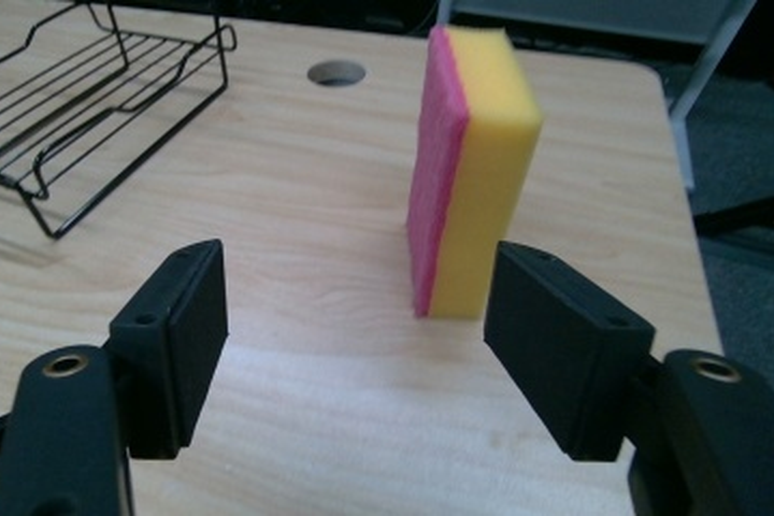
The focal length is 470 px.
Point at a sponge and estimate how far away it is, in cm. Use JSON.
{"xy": [480, 121], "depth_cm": 14.5}
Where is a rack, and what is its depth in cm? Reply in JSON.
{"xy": [24, 142], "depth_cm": 34.7}
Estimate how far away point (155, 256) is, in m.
0.26
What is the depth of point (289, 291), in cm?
24.0
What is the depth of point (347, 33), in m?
0.45
